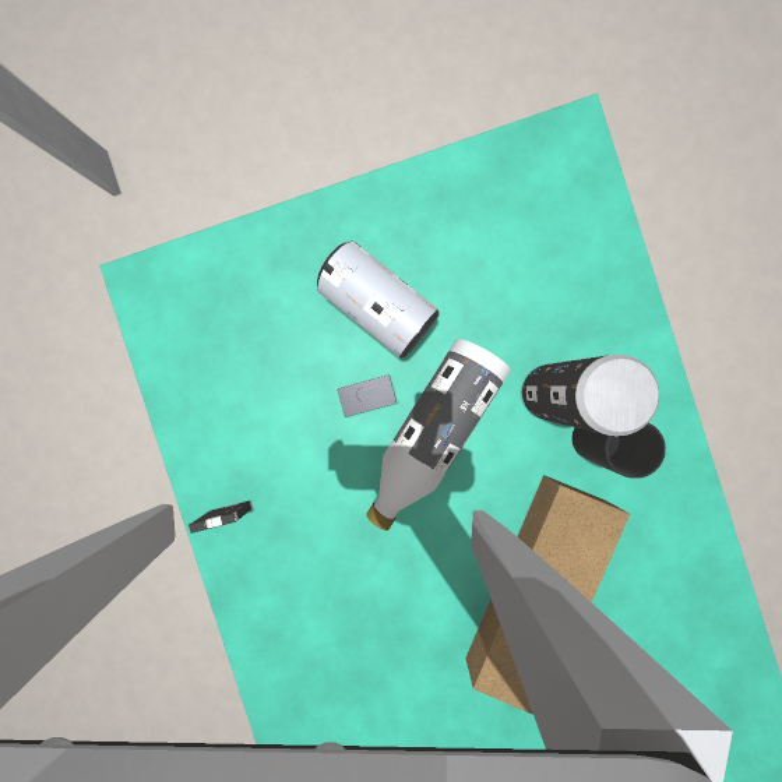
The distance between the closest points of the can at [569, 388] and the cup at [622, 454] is 15 millimeters.
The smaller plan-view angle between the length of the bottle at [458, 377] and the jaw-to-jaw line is 59°.
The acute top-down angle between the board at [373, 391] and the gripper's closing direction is 16°.
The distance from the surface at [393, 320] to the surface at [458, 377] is 86 millimeters.
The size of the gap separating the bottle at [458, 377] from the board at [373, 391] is 22 millimeters.
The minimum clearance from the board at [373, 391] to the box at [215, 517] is 155 millimeters.
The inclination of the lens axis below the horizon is 88°.
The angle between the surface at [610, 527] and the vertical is 90°.
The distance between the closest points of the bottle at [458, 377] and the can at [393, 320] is 30 millimeters.
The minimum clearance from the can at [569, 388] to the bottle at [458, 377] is 29 millimeters.
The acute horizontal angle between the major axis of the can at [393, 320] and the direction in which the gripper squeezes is 38°.
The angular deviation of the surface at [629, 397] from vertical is 90°.
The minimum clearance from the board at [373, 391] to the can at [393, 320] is 25 millimeters.
